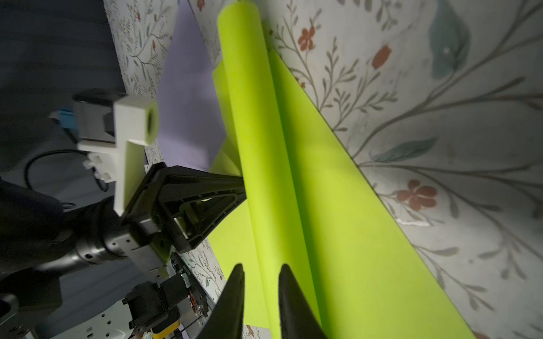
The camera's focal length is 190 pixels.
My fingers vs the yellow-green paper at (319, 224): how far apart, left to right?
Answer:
right 4.3 centimeters
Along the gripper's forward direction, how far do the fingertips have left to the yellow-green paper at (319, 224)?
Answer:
5.3 centimeters
